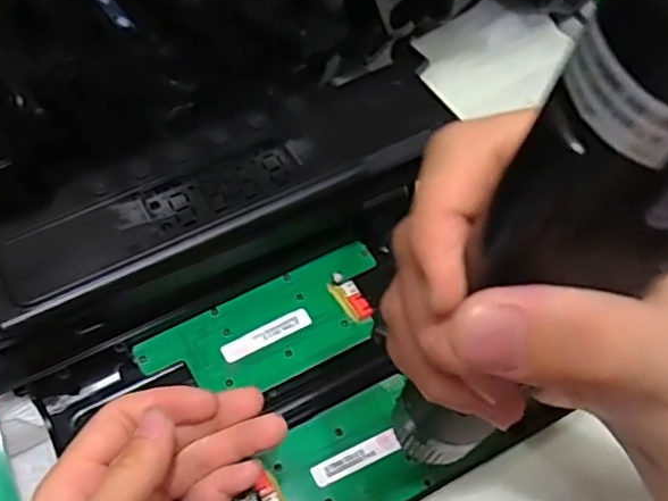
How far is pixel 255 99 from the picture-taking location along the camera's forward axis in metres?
0.349

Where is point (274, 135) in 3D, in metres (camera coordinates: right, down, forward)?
(-0.032, -0.057, 0.336)

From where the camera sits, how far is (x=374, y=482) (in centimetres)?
29.5

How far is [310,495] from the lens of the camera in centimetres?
28.6

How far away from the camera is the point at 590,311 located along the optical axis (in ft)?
0.440

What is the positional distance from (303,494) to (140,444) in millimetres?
96

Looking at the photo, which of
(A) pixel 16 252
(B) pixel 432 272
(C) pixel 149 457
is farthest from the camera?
(A) pixel 16 252

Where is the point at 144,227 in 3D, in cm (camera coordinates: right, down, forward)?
(-8.9, -1.1, 29.8)

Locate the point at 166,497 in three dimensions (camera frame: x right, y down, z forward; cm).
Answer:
(-6.9, 10.2, 25.1)

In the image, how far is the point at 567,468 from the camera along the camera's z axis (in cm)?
31.5

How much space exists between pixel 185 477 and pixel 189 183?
0.460ft

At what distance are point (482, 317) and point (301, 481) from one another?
18.1 cm

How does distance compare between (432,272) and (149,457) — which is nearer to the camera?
(432,272)

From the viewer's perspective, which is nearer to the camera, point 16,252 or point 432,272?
point 432,272

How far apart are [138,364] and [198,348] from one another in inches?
1.25

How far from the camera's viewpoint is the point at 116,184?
31.3cm

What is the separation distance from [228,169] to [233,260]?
4.4cm

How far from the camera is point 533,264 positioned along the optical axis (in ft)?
0.469

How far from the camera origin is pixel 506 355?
13.8 centimetres

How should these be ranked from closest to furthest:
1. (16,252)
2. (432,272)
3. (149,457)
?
(432,272) < (149,457) < (16,252)

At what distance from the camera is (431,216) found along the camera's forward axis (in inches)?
6.22
